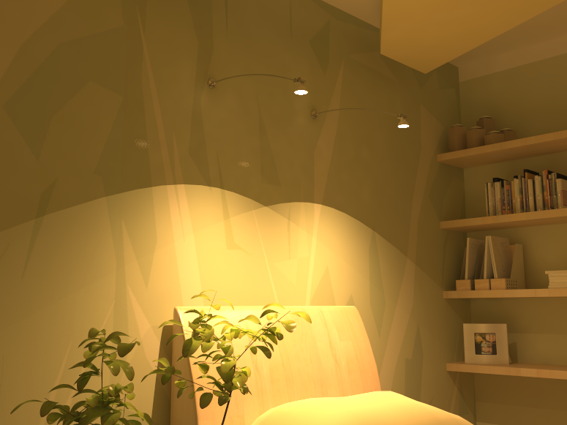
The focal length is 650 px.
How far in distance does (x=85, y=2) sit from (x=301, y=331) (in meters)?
1.52

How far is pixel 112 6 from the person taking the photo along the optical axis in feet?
7.72

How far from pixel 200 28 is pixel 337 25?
2.99 feet

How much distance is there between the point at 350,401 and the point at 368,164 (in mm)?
1390

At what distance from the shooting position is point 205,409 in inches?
88.1

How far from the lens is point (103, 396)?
5.53ft

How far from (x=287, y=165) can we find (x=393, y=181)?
803mm

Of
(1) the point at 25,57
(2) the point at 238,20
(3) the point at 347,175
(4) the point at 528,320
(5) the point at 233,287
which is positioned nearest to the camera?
(1) the point at 25,57

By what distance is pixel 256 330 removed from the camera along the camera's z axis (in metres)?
2.54

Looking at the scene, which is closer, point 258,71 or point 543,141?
point 258,71

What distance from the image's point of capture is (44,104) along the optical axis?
2.14 meters

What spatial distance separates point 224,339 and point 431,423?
2.58 ft

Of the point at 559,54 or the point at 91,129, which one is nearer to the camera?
the point at 91,129

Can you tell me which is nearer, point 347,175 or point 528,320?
point 347,175

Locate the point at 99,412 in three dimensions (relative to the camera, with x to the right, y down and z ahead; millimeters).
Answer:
(-455, 492, 1623)

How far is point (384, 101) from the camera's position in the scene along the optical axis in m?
3.50

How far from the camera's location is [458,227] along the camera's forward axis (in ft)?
12.1

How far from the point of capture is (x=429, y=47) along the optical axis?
3.18 m

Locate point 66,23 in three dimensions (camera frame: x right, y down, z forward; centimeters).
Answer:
(-74, -65, 222)

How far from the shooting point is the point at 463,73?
161 inches

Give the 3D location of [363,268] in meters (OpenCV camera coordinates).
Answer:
(0.40, 0.28, 3.22)

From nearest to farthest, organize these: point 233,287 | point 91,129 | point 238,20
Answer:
point 91,129 < point 233,287 < point 238,20

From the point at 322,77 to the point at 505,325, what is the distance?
1695 millimetres
